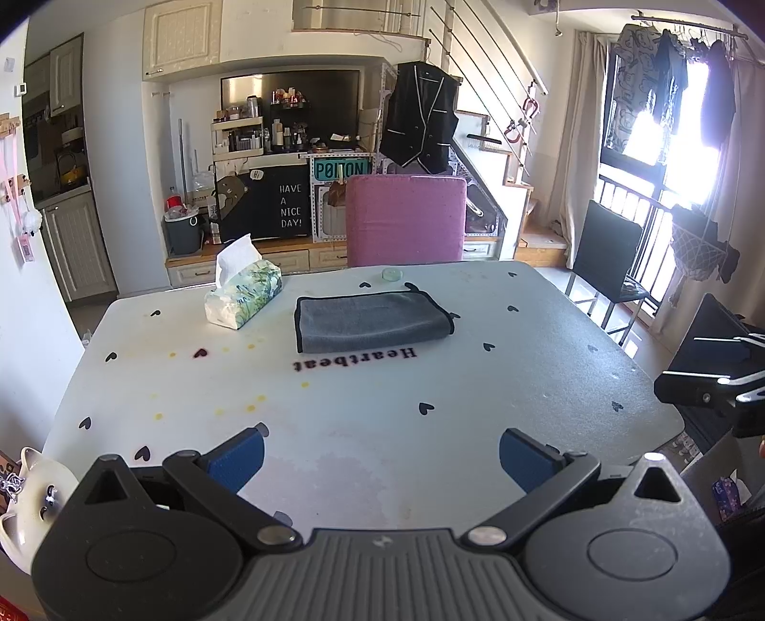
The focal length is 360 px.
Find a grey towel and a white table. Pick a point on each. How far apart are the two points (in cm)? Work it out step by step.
Grey towel: at (370, 318), depth ≈ 71.4 cm
White table: at (363, 410), depth ≈ 54.2 cm
Difference in the image plane ≈ 15.4 cm
Depth difference = 71.4 - 54.2 = 17.2 cm
Distance = √(difference in the image plane² + depth difference²) = √(15.4² + 17.2²) = 23.1 cm
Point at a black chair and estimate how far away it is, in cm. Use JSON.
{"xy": [605, 260], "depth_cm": 164.7}
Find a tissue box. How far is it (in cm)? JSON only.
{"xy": [242, 295], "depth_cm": 67.0}
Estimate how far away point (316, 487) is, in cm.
43.3
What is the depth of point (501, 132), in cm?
196.7
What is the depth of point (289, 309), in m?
0.752
